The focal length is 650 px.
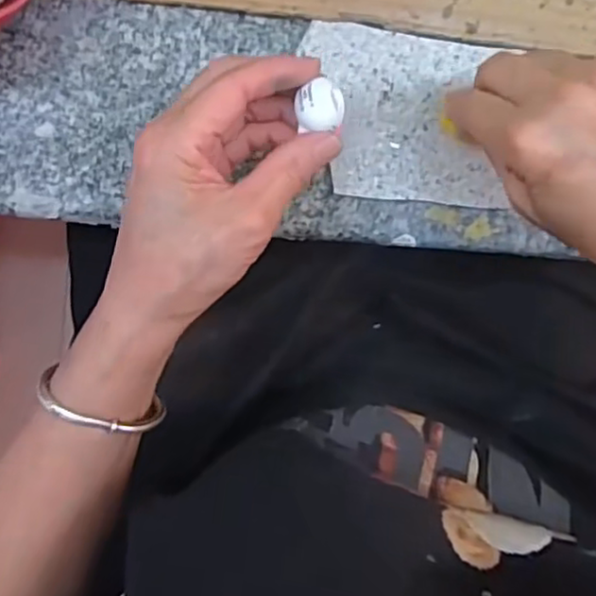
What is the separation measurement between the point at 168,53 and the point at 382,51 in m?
0.114

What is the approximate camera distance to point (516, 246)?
1.171 ft

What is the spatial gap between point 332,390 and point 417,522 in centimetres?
19.0

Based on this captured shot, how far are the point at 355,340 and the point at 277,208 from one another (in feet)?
0.742

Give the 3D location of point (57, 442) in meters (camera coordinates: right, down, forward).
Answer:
(-0.107, 0.060, 0.295)

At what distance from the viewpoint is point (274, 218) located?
0.887 ft

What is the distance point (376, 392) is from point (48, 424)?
0.813 ft

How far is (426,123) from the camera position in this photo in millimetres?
337

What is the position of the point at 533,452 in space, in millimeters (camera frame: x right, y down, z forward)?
(150, 94, 471)

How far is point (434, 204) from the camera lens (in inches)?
13.75

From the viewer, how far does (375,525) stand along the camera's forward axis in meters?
0.280

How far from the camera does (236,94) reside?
0.257 m

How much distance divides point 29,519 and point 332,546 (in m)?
0.133

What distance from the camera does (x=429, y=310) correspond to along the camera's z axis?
48.9 cm

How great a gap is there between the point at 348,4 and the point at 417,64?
0.049 meters

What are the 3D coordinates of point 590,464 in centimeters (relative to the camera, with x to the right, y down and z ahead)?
(18.5, 9.9, 47.0)

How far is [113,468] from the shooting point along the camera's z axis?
31.7 cm

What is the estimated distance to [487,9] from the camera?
0.330m
